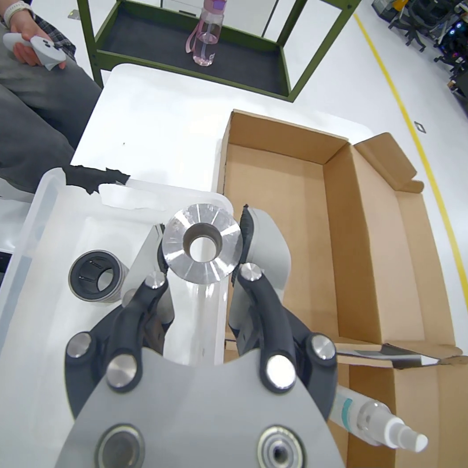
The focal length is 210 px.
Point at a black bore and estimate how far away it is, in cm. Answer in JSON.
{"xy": [96, 276], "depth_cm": 23.6}
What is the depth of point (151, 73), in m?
0.414
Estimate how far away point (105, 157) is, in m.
0.334
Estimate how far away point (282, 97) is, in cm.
68.0
